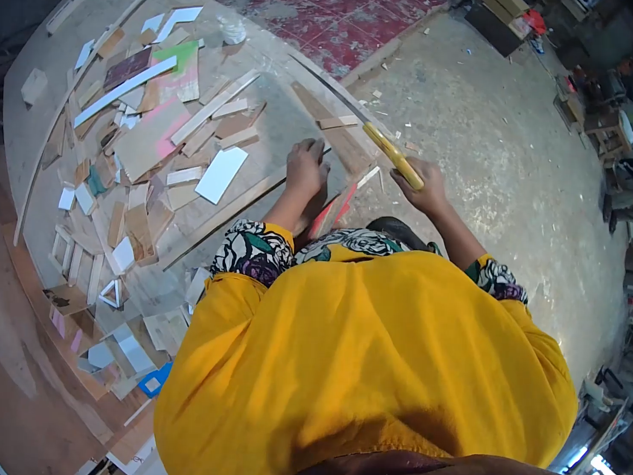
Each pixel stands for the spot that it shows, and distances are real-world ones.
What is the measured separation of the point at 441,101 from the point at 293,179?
1.315 metres

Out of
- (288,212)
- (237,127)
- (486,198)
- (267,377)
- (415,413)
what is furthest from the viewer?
(486,198)

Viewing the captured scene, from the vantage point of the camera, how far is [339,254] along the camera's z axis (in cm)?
38.3

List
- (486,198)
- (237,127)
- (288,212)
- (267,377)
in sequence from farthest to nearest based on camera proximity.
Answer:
(486,198) → (237,127) → (288,212) → (267,377)

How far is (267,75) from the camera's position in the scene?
1.849 feet

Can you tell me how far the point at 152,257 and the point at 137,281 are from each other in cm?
8.7

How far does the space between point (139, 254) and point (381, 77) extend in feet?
4.673

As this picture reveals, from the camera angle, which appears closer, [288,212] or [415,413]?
[415,413]

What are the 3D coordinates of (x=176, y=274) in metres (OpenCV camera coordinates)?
(-0.333, 0.088, 0.561)

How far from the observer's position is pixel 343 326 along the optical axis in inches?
8.46

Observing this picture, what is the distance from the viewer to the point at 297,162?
500mm

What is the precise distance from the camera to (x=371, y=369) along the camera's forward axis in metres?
0.179

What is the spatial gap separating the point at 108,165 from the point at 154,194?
7.11 inches

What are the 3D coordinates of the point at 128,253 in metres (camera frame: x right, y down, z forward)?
(-0.470, 0.038, 0.536)

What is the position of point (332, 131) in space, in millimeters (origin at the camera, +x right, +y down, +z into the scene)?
(40, -242, 564)

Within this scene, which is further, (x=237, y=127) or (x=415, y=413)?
(x=237, y=127)

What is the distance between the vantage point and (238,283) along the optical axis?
32.2 cm

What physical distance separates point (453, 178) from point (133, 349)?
1.619m

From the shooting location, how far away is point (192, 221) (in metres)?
0.557

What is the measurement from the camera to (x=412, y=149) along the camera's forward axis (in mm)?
1298

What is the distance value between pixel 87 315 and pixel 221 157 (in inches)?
24.82

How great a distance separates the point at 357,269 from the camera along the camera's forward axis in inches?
11.65
